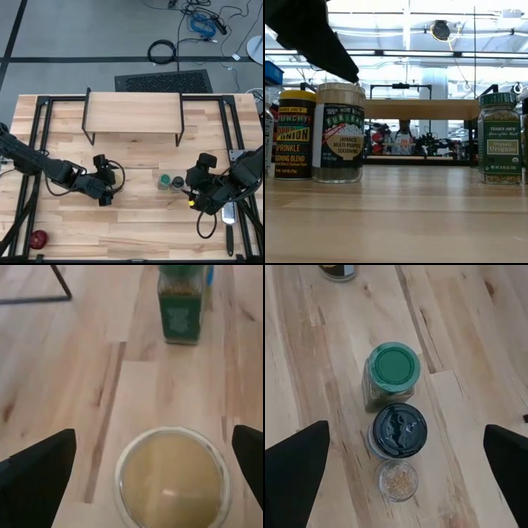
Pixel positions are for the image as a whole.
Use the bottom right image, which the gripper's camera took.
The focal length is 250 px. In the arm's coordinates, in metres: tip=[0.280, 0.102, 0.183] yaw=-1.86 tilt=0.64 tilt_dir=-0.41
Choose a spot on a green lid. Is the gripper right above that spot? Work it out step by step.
Green lid: at (394, 367)
Where the gripper would land: (387, 445)
Gap right in the picture ≈ 0.006 m
Gap up in the picture ≈ 0.064 m
Picture right, in the arm's axes = (cos(yaw), sin(yaw)) = (cos(-1.86), sin(-1.86)) = (-0.285, -0.958)
Picture up, in the arm's axes = (-sin(yaw), cos(yaw)) = (0.958, -0.285)
Move = gap right × picture right + gap up × picture up = 0.006 × (-0.285, -0.958) + 0.064 × (0.958, -0.285) = (0.060, -0.024) m
Target = tip + move = (0.280, 0.102) + (0.060, -0.024) = (0.340, 0.078) m
Distance to move = √(0.060² + (-0.024)²) = 0.065 m
Lined up (within 0.02 m)? 0.065 ≥ 0.02, so no
